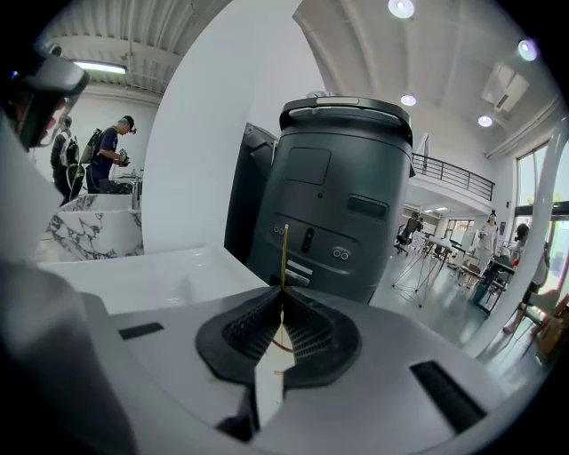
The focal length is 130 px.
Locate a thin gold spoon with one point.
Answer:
(284,253)

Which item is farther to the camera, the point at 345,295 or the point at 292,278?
the point at 292,278

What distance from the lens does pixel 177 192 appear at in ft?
0.901

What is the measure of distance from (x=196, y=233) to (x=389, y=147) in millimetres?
631

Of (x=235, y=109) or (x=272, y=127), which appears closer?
(x=235, y=109)

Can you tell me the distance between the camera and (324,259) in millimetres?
429

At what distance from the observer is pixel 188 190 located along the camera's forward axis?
11.69 inches

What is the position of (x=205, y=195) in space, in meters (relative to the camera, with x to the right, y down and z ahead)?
(-0.217, -0.079, 0.338)

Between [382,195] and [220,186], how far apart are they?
47.6 centimetres

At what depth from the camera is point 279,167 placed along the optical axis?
0.502 m

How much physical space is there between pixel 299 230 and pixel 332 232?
0.372 ft

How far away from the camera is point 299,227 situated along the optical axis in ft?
1.524

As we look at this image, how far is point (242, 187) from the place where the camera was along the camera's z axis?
0.725 meters

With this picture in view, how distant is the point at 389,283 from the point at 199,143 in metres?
2.269

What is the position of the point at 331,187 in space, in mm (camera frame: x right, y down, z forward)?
(149, -112, 402)

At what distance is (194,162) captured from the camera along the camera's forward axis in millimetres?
283

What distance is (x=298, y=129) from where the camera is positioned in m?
0.443

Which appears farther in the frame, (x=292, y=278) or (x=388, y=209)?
(x=292, y=278)
